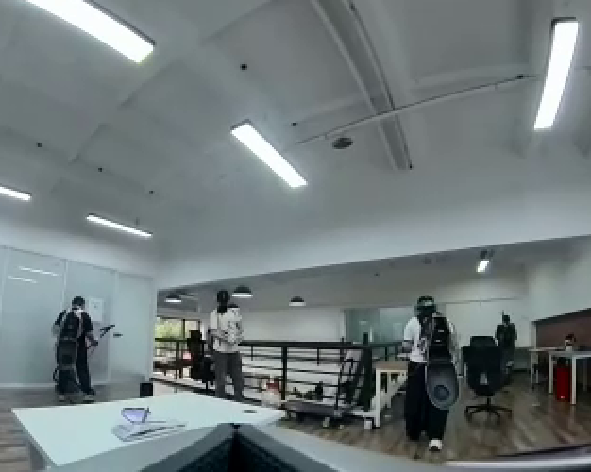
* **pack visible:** YES
